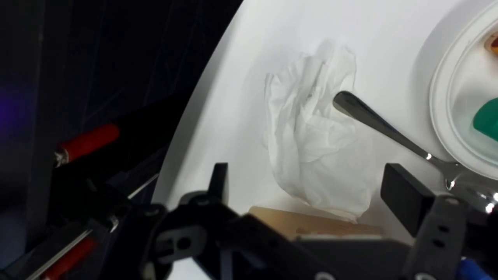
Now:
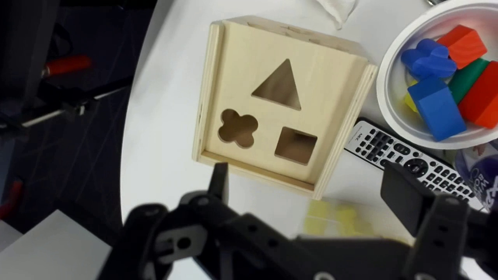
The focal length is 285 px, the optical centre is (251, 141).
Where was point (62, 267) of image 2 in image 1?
out of view
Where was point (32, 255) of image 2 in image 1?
out of view
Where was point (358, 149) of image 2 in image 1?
out of view
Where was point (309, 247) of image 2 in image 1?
on the gripper
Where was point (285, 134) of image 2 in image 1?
out of view
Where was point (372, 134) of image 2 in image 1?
out of view
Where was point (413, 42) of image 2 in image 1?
hidden
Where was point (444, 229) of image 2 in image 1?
on the gripper
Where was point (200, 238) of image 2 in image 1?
on the gripper
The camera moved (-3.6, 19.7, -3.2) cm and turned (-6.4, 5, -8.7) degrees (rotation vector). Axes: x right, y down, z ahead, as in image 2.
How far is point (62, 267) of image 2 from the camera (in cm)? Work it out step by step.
Match in image 1: out of view, so can't triangulate
Depth by eye ≈ 168.9 cm
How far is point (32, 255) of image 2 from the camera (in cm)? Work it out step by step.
Match in image 1: out of view, so can't triangulate
Depth by eye ≈ 166.6 cm
